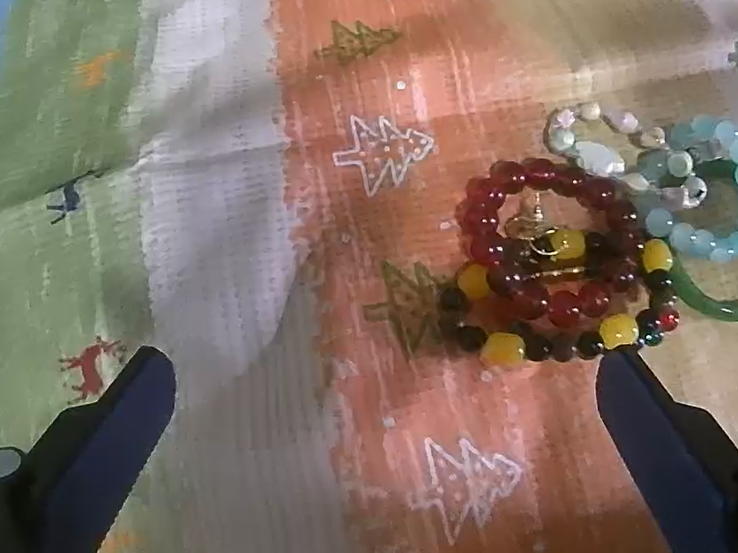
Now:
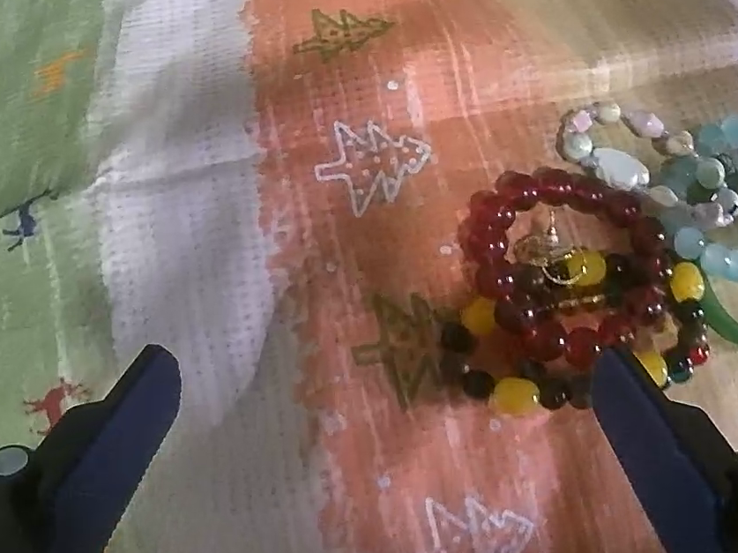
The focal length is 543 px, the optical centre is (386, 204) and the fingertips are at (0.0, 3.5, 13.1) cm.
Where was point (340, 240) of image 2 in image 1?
[354, 216]
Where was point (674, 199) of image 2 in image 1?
[646, 185]
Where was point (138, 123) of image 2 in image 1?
[176, 113]
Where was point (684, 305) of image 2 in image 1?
[653, 275]
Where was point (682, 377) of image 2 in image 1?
[653, 339]
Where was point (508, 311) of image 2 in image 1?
[498, 276]
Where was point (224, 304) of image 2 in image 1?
[251, 269]
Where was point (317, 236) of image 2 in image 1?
[334, 212]
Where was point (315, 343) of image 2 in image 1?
[330, 302]
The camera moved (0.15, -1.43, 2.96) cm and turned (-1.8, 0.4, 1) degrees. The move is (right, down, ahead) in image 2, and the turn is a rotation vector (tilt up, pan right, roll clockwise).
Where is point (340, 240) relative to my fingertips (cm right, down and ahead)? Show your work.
In image 1: (354, 216)
Lens distortion: small
Without the rotation = (354, 216) rotated by (1.8, -0.4, -1) degrees = (350, 200)
Disparity in y = 200 − 240 = -40 px
Pixels from centre = 200 − 204 = -4 px
Depth = (focal length × move down − pixels from centre × move ahead) / disparity = (543 × (-1.43) − (-4) × 2.96) / (-40) = (-776.49 − (-11.84)) / (-40) = -764.65 / (-40) = 19.1 cm
Right of the camera = (x − centre x) × depth / focal length = (340 − 386) × 19.1 / 543 = -1.6 cm
Down from the camera = (y − centre y) × depth / focal length = (240 − 204) × 19.1 / 543 = 1.3 cm
From the fingertips = (right, down, depth) − fingertips = (-1.6, 1.3, 19.1) − (0.0, 3.5, 13.1) = (-1.6, -2.2, 6.0) cm
Between the fingers? no
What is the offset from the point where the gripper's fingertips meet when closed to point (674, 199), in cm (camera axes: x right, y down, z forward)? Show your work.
In image 1: (646, 185)
Lens distortion: significant, but it mostly cancels in the depth
Without the rotation = (646, 185) rotated by (1.8, -0.4, -1) degrees = (641, 163)
Disparity in y = 163 − 199 = -36 px
Pixels from centre = 163 − 204 = -41 px
Depth = (focal length × move down − pixels from centre × move ahead) / disparity = (543 × (-1.43) − (-41) × 2.96) / (-36) = (-776.49 − (-121.36)) / (-36) = -655.13 / (-36) = 18.2 cm
Right of the camera ≈ 10.7 cm
Down from the camera ≈ -0.2 cm
From the fingertips = (right, down, depth) − fingertips = (10.7, -0.2, 18.2) − (0.0, 3.5, 13.1) = (10.7, -3.7, 5.1) cm
Between the fingers? no
